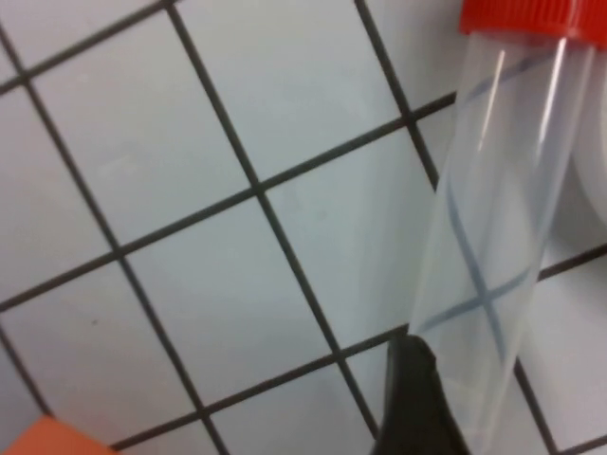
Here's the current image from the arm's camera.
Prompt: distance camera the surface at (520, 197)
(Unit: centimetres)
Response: 12.0 centimetres

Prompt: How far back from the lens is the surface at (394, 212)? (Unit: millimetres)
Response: 143 millimetres

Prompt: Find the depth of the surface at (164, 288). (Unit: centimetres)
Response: 15.3 centimetres

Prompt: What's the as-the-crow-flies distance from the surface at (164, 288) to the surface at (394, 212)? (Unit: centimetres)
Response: 6.3 centimetres

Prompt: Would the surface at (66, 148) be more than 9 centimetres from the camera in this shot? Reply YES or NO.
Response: YES

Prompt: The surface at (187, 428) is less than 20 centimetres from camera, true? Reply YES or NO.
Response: YES

